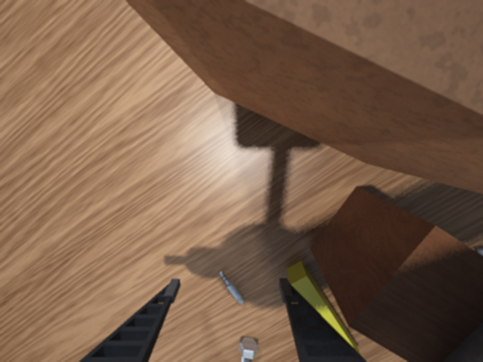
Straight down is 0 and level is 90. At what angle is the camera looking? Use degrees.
12 deg
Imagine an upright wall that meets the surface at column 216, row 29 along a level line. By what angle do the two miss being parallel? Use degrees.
0 deg
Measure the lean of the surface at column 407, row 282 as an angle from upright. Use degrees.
90 deg
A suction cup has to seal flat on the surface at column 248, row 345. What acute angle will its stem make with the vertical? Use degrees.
89 deg
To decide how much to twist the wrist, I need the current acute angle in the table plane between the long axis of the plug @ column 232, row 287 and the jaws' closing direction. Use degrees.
57 deg
